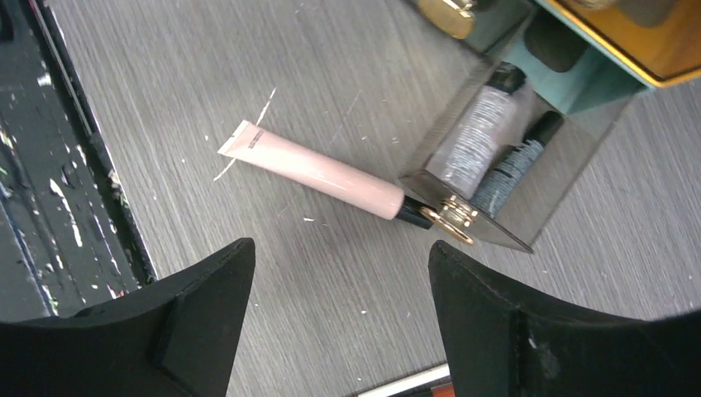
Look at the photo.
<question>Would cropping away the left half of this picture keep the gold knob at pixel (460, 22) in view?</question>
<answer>yes</answer>
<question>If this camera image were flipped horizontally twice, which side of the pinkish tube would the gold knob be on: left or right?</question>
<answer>right</answer>
